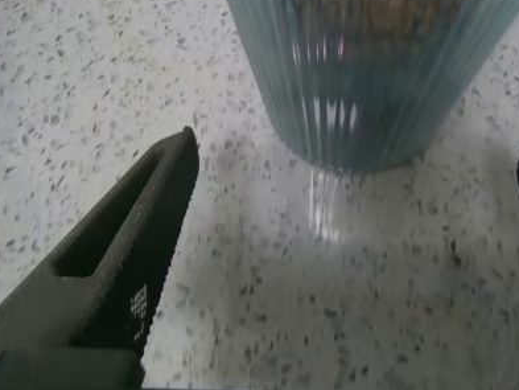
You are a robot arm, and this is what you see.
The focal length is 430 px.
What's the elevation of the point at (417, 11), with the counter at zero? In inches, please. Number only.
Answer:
3.2
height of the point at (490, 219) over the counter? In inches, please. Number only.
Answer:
0.0
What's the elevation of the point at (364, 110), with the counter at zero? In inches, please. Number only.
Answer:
1.8
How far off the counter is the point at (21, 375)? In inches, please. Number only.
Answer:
3.3
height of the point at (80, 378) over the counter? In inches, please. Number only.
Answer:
3.3
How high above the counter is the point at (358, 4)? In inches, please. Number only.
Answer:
3.3
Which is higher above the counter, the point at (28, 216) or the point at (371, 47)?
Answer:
point at (371, 47)
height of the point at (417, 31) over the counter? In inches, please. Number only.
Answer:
3.0
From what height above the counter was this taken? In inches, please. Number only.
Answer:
5.9
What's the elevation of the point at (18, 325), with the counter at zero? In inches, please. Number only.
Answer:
3.1
